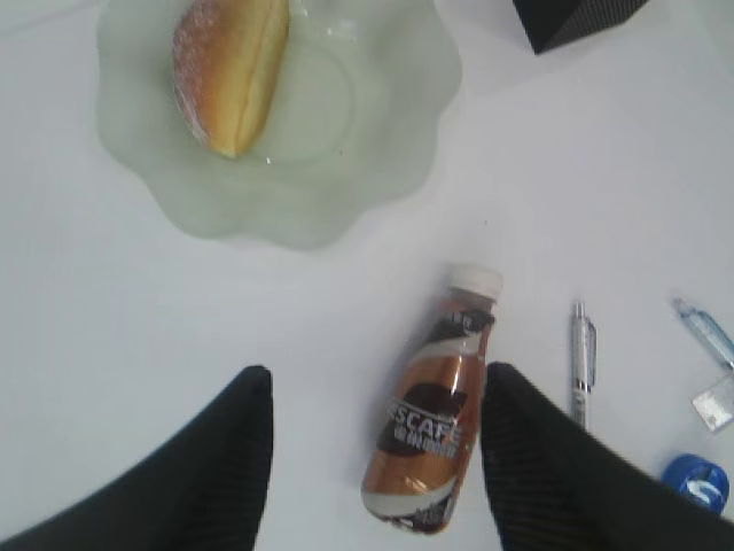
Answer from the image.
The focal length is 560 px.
<question>What distance is the spot at x=541, y=64 from the camera at? Tell me briefly.</question>
<answer>The distance between the lens and the spot at x=541, y=64 is 40.1 centimetres.</answer>
<question>How far is the spot at x=570, y=127 from where the picture was taken? Tell me briefly.</question>
<answer>The range from the camera to the spot at x=570, y=127 is 40.0 centimetres.</answer>
<question>How much distance separates the camera from the spot at x=702, y=200? Tell me briefly.</question>
<answer>The distance between the lens and the spot at x=702, y=200 is 40.0 centimetres.</answer>
<question>Let me know the depth of the spot at x=708, y=482. Tell me briefly.</question>
<answer>In camera coordinates, the spot at x=708, y=482 has a depth of 37.3 centimetres.</answer>
<question>In this picture, how far from the camera is the spot at x=303, y=53? Tell me briefly.</question>
<answer>The range from the camera to the spot at x=303, y=53 is 39.2 centimetres.</answer>
